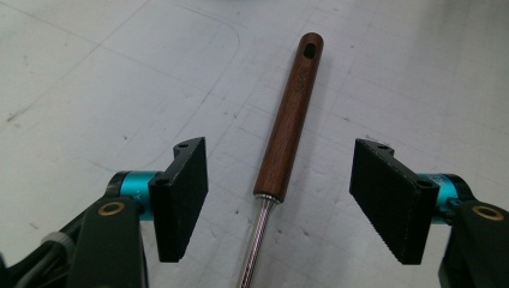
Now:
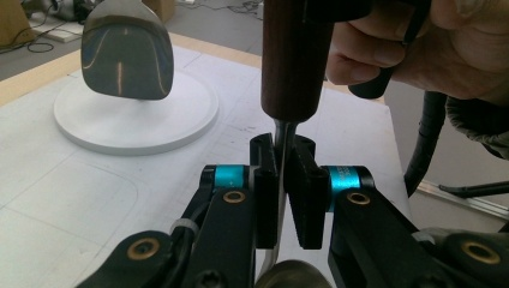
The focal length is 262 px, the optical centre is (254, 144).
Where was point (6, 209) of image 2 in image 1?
[102, 47]
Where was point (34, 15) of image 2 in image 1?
out of view
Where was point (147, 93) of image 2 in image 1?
out of view
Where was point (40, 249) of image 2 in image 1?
[143, 89]
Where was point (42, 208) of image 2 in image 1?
[137, 49]
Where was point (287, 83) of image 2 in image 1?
moved
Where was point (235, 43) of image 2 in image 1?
out of view
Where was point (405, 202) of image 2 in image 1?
out of view
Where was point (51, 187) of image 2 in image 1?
[141, 28]
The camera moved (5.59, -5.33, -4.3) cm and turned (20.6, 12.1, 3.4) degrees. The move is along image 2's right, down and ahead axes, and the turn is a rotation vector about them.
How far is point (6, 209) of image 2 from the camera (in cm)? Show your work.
In image 1: (102, 47)
Lens distortion: small
Without the rotation = (102, 47) rotated by (-20.6, -12.1, -3.4) degrees = (26, 150)
Shift in y = 150 - 209 = -59 px
Pixels from centre = 150 - 144 = 6 px
Depth = (focal length × move down - pixels from centre × move ahead) / shift = (262 × (-5.33) - 6 × (-4.3)) / (-59) = (-1396.46 - (-25.8)) / (-59) = -1370.66 / (-59) = 23.2 cm
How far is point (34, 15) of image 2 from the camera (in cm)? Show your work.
In image 1: out of view, so can't triangulate
Estimated depth ≈ 191.7 cm
